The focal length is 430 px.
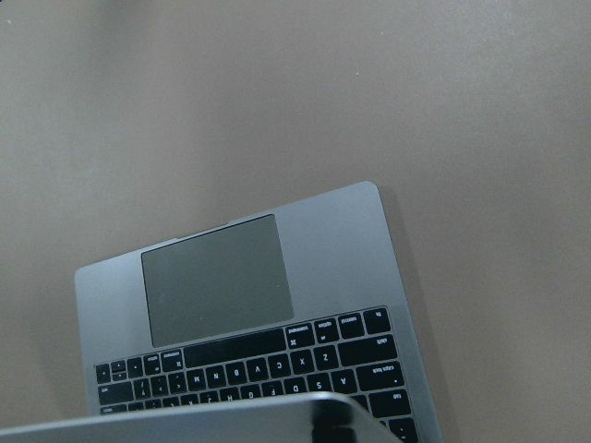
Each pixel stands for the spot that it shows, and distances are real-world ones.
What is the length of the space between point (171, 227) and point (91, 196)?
0.10 meters

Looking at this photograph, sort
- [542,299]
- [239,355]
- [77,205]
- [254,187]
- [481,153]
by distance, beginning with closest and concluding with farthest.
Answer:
[542,299]
[481,153]
[239,355]
[254,187]
[77,205]

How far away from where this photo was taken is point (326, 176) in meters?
0.34

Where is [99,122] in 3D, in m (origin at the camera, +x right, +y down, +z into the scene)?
(-0.203, -0.101, 0.439)

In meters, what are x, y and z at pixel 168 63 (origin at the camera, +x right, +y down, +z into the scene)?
(-0.124, -0.152, 0.414)

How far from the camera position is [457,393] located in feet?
0.94

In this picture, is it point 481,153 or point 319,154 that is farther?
point 319,154

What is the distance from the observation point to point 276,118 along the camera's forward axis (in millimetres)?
363

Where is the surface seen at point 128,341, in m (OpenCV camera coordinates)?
(-0.150, 0.109, 0.382)

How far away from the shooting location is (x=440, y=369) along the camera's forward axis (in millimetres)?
293

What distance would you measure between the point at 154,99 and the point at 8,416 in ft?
1.19

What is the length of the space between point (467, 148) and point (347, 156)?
88 millimetres

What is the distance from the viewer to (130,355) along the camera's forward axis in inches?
14.93

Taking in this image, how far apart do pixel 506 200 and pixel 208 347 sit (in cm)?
25.3

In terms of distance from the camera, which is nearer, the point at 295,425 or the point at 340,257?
the point at 295,425

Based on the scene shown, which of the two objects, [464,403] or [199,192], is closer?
[464,403]

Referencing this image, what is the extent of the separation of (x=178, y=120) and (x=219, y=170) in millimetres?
69

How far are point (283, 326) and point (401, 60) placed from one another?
0.22m

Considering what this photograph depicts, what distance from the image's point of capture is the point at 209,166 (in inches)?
15.07

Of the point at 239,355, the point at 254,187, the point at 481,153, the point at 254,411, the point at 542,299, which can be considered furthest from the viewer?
the point at 254,187

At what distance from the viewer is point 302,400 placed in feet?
0.48

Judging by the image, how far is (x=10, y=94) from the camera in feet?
1.63

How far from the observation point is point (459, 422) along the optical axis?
285mm
